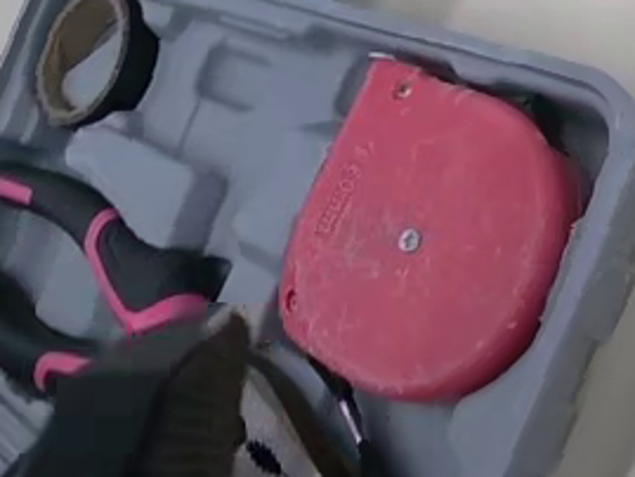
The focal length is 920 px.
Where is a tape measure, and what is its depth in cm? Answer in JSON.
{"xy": [430, 230], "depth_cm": 16.1}
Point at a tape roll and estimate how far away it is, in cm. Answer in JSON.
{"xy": [86, 53], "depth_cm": 25.7}
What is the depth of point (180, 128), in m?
0.23
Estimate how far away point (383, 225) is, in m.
0.17
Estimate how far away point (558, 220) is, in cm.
15.1
